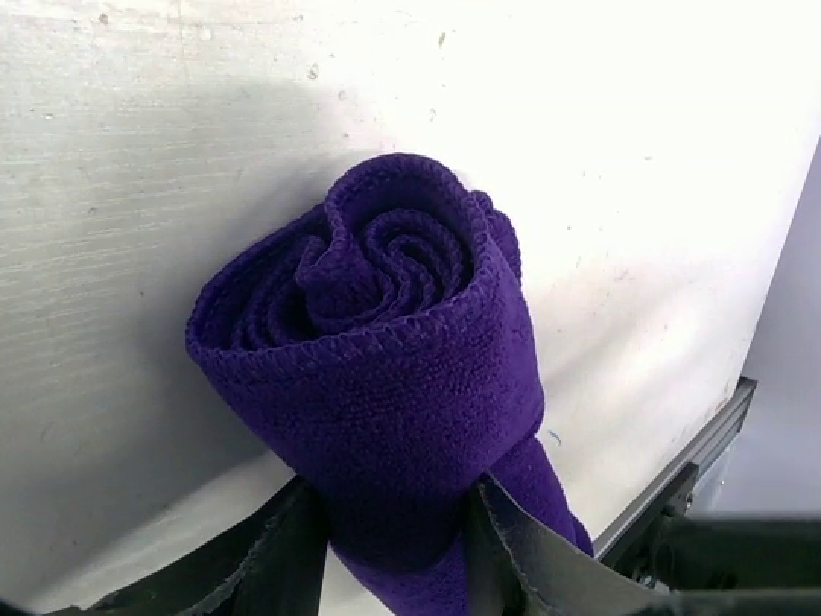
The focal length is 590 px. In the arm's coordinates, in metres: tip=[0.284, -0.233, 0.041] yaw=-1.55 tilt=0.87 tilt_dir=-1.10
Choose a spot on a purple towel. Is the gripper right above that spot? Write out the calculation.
Purple towel: at (364, 335)
Going straight down, the gripper lands at: (396, 467)
Error right in the image ≈ -0.022 m
Error up in the image ≈ 0.048 m
Image right, in the arm's axes = (cos(yaw), sin(yaw)) = (cos(-1.55), sin(-1.55)) = (0.021, -1.000)
Image up, in the arm's axes = (-sin(yaw), cos(yaw)) = (1.000, 0.021)
Move = error right · image right + error up · image up = -0.022 · (0.021, -1.000) + 0.048 · (1.000, 0.021) = (0.048, 0.023) m
Target = tip + move = (0.284, -0.233) + (0.048, 0.023) = (0.332, -0.210) m
Length of the move = √(0.048² + 0.023²) = 0.053 m
Lined up (within 0.02 m)? 0.053 ≥ 0.02, so no
